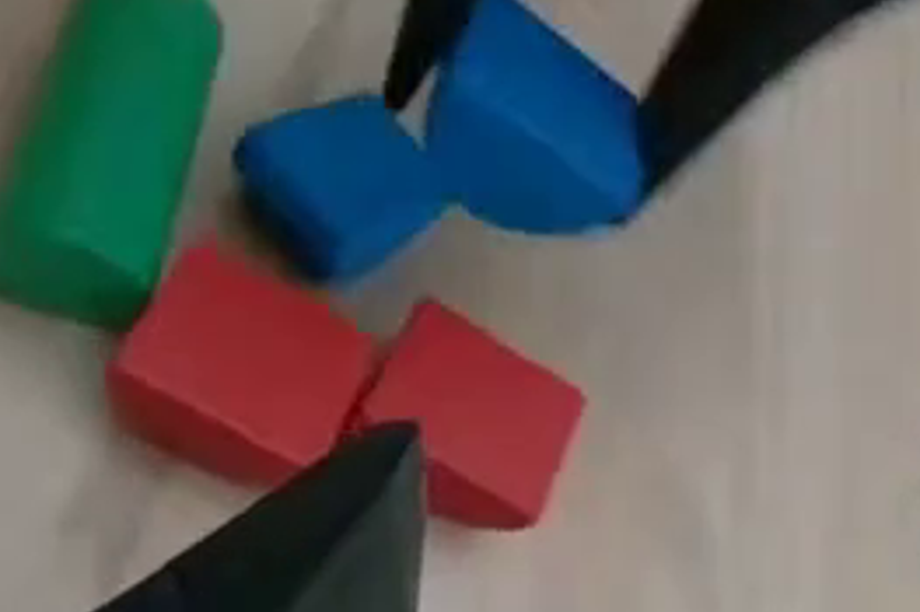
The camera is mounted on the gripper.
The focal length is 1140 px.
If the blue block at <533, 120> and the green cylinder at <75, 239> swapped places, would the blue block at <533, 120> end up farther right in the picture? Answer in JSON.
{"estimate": "no"}
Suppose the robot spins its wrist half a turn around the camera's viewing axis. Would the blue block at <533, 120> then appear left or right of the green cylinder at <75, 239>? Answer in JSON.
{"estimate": "left"}
